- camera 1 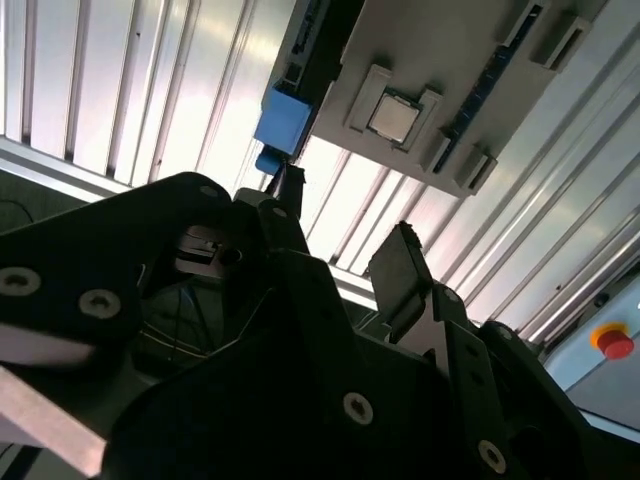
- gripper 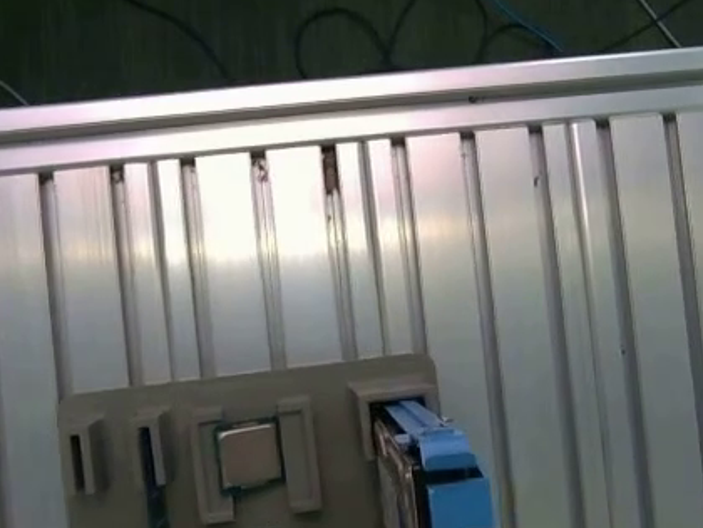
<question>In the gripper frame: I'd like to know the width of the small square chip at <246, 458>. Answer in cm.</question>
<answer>3.1 centimeters</answer>
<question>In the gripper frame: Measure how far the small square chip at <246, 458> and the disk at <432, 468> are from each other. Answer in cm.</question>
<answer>16.4 centimeters</answer>
